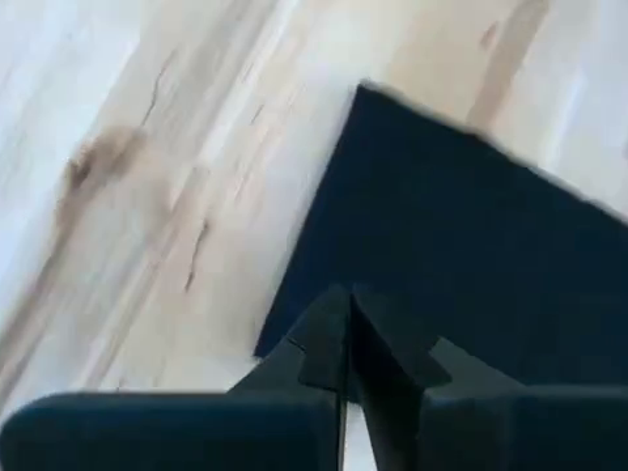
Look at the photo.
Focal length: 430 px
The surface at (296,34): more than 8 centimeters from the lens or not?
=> Yes.
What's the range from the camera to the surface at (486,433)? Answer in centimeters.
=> Estimated at 4.2 centimeters.
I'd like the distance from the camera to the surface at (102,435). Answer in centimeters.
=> Around 3.4 centimeters.
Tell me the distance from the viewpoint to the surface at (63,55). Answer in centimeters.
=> About 14.3 centimeters.
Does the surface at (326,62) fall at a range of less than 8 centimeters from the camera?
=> No.
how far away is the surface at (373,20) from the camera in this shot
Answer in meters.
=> Roughly 0.181 meters.
